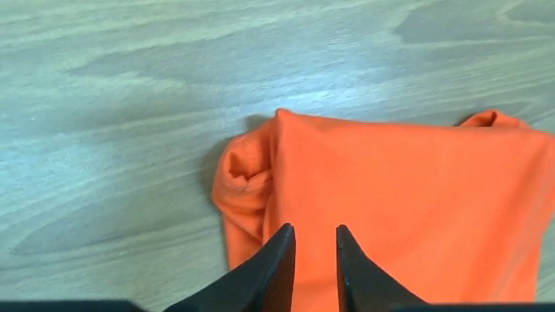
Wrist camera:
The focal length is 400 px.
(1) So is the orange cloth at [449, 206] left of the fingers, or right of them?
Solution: right
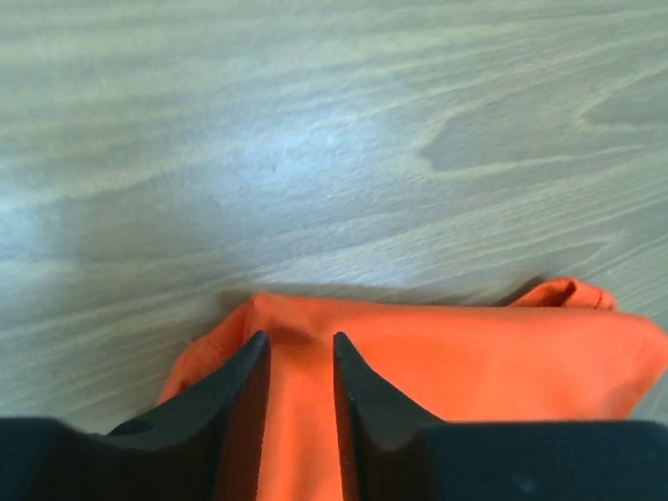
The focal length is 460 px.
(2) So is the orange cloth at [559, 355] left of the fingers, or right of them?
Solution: right
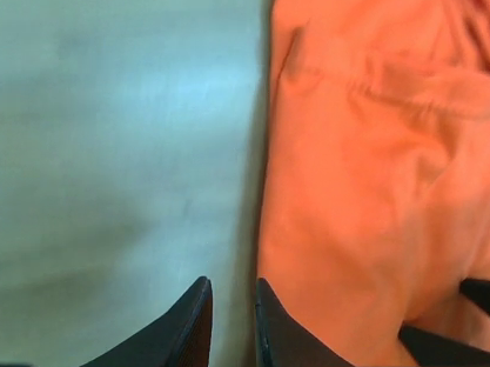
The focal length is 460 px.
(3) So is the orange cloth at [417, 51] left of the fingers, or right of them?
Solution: right
